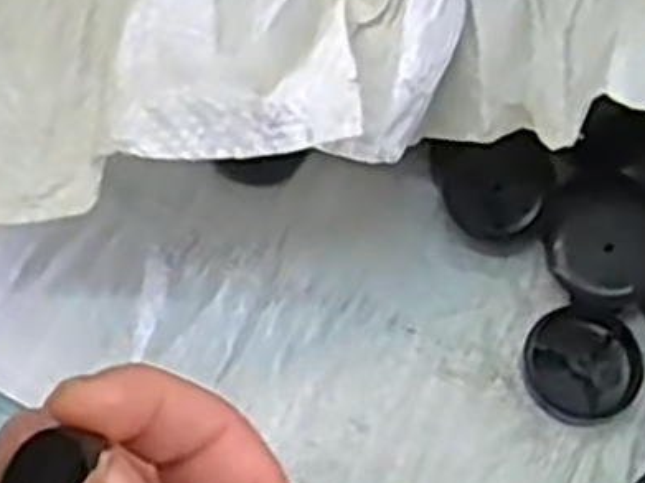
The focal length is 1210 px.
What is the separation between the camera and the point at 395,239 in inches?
13.96

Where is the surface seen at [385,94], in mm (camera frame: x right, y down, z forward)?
(15, -36, 295)

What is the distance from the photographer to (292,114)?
0.28 meters

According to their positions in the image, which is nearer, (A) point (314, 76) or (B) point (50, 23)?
(A) point (314, 76)

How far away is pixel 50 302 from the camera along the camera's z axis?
34.2 centimetres

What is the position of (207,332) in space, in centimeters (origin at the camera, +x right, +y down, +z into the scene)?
(-3.3, 2.6, 34.3)

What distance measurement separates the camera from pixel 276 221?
1.166 feet

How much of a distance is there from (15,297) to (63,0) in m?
0.09

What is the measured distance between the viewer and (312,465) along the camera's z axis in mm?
332

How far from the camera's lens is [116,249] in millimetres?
349

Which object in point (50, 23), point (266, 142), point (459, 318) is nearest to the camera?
point (266, 142)

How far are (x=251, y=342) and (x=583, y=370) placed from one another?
0.307ft

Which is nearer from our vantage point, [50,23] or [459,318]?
[50,23]

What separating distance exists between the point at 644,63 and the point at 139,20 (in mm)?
120

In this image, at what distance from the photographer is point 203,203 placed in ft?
1.17

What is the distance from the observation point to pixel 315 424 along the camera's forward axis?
33.6 centimetres

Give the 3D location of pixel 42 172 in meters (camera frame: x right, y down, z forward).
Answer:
(-0.066, -0.016, 0.283)

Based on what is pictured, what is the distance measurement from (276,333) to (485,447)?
0.218ft

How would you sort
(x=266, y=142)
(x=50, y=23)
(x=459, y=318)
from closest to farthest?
(x=266, y=142) < (x=50, y=23) < (x=459, y=318)

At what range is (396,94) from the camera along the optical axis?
11.62 inches

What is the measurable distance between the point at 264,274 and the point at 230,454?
0.305ft

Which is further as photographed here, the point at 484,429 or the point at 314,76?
the point at 484,429

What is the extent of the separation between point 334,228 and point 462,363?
0.178ft
